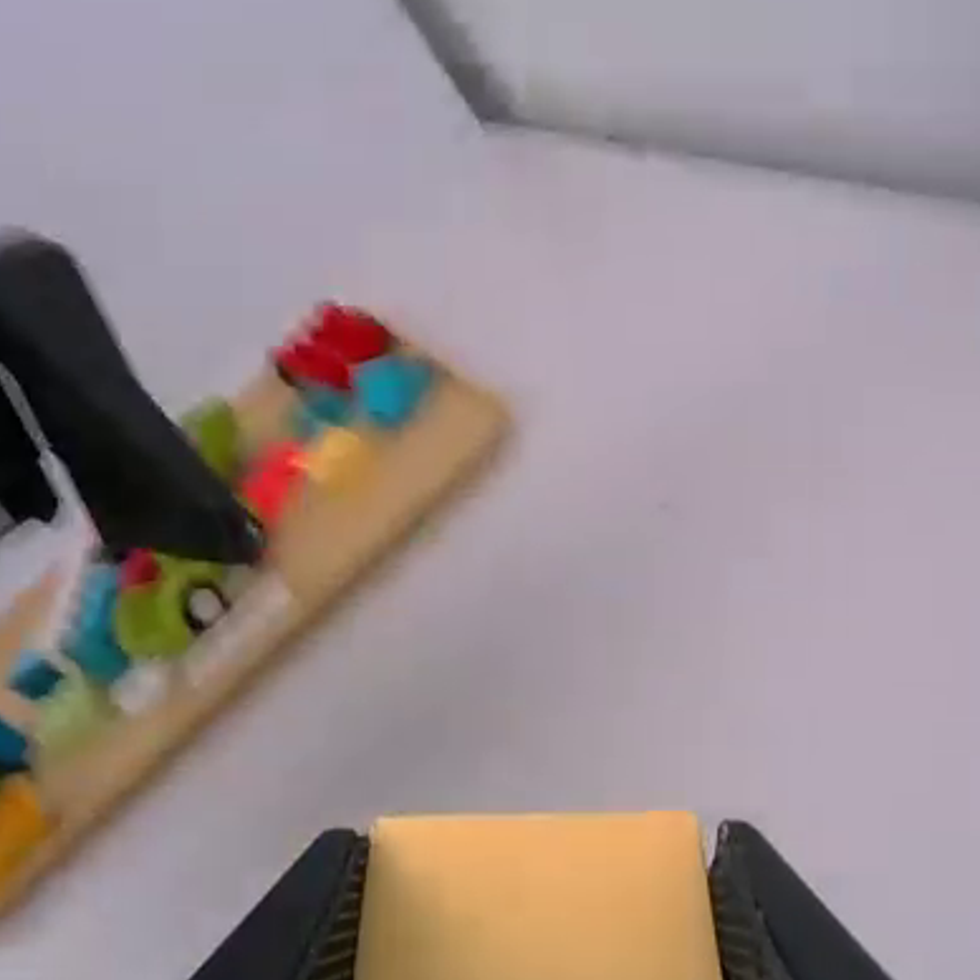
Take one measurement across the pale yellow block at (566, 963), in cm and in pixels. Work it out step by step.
Real size ~ 3.0 cm
Endpoints: (357, 963), (716, 963)
Size in pixels = 716 - 357 = 359 px
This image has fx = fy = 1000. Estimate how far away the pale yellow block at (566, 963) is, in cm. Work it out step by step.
Distance from the camera = focal length * real size / size in pixels = 1000 * 3.0 / 359 = 8.4 cm
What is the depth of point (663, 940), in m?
0.084
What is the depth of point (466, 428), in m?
0.522
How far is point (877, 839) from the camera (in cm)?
27.2
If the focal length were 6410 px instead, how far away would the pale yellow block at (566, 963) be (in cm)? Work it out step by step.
Distance from the camera = focal length * real size / size in pixels = 6410 * 3.0 / 359 = 53.6 cm
